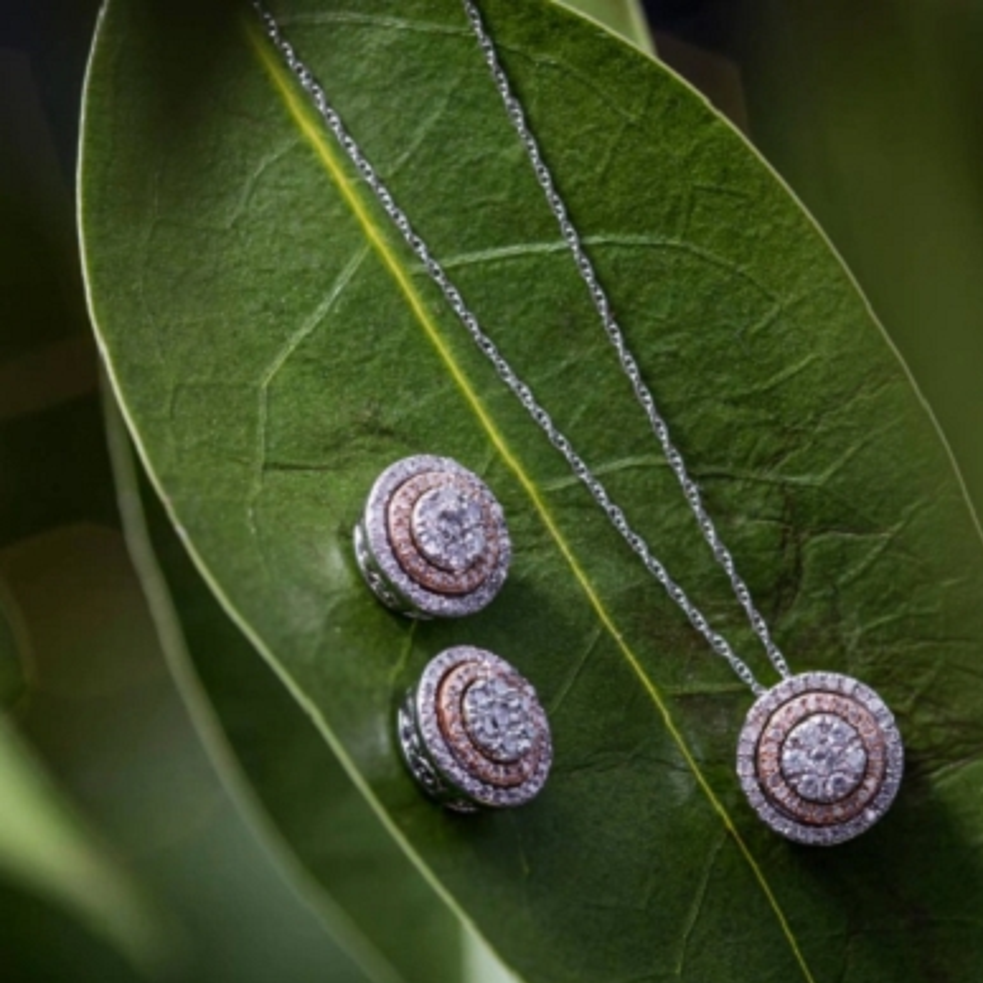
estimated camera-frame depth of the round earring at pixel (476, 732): 15 centimetres
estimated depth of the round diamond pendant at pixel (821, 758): 16 centimetres
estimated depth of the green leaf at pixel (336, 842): 17 centimetres
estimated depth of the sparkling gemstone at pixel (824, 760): 17 centimetres
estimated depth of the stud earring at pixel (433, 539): 15 centimetres
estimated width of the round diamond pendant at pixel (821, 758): 1 centimetre
